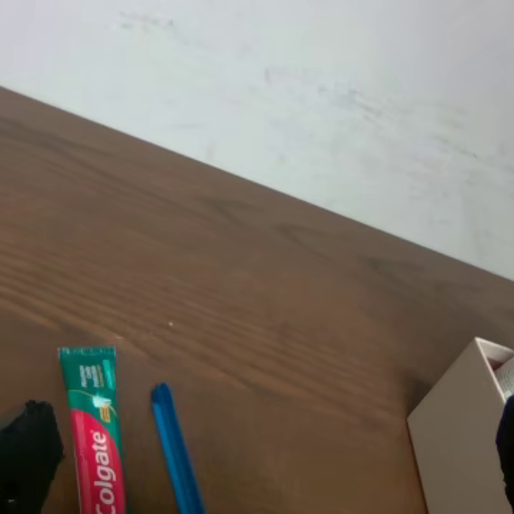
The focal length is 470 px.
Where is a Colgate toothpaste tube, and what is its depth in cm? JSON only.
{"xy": [87, 363], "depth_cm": 28.3}
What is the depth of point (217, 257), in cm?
44.6
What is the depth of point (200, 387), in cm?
31.5
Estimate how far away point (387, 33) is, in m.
0.52
